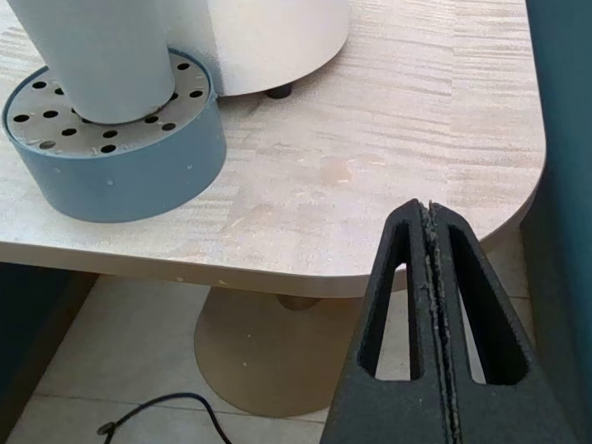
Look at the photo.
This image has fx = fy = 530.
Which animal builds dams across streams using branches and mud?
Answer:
The beaver builds dams across streams using branches and mud.
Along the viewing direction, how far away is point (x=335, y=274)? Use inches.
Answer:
11.5 inches
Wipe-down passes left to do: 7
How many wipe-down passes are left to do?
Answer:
There are 7 wipe-down passes left to do.
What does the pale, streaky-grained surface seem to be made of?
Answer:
Wood or wood-look laminate
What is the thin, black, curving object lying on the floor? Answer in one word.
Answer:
Cable
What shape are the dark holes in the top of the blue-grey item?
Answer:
Small and round
